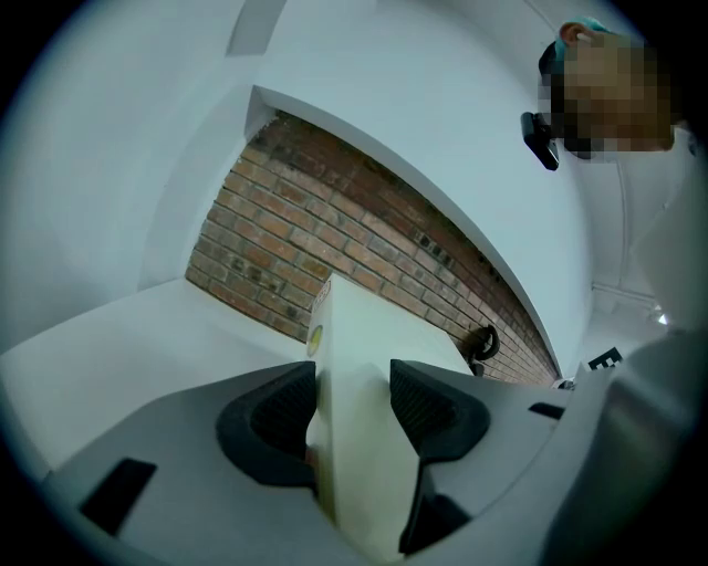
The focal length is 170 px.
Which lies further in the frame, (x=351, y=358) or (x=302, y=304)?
(x=302, y=304)

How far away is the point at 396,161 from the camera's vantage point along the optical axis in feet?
1.43

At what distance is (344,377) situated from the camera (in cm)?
9.4

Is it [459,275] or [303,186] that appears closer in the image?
[303,186]

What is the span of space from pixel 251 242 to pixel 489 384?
637 millimetres

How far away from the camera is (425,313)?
697 millimetres

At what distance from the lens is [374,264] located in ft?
2.00

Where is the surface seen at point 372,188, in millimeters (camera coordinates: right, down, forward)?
(64, -332, 556)

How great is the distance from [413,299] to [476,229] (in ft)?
1.19

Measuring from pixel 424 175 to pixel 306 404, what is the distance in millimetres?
564

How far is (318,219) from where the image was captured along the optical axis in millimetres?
542

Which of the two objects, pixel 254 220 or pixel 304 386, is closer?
pixel 304 386

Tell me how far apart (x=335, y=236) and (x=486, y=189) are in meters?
0.57

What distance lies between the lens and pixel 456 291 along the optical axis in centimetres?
71.3

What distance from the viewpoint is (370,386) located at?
96 millimetres

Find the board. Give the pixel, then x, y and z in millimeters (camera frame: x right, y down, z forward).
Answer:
(361, 421), at (4, 78, 76)

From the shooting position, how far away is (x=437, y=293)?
692 millimetres

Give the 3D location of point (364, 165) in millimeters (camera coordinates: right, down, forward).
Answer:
(36, -417, 534)
